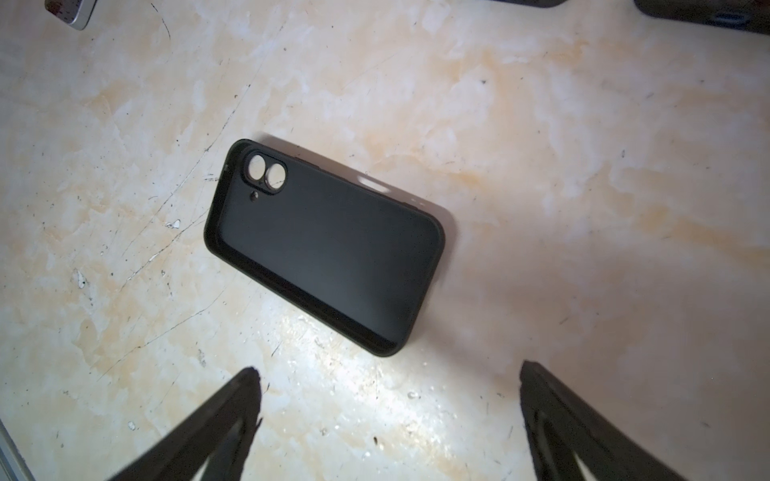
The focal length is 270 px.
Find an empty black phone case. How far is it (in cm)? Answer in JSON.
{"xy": [325, 245], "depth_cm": 15.9}
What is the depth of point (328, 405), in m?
0.152
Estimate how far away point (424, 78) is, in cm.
15.1
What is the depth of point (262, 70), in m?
0.188
